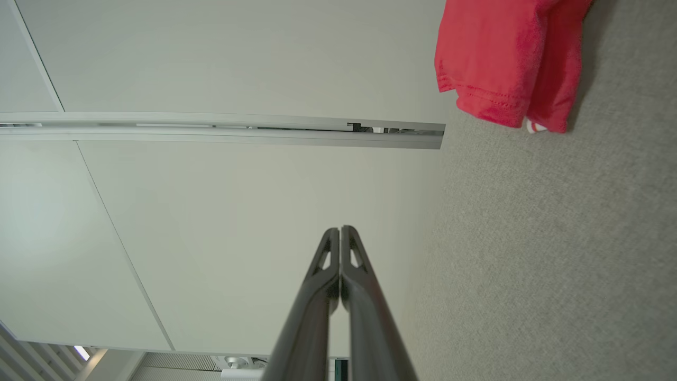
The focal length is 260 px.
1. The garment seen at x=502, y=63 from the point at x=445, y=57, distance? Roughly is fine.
about 11 centimetres
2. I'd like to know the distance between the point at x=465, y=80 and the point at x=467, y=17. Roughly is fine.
about 5 centimetres
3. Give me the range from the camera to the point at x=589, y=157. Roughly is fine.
about 14 centimetres
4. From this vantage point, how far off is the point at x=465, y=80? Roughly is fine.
about 20 centimetres
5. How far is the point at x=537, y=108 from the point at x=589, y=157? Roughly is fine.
about 4 centimetres
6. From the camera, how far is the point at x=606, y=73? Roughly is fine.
about 13 centimetres
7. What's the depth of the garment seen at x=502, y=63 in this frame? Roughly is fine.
about 16 centimetres
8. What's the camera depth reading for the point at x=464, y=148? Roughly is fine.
about 30 centimetres
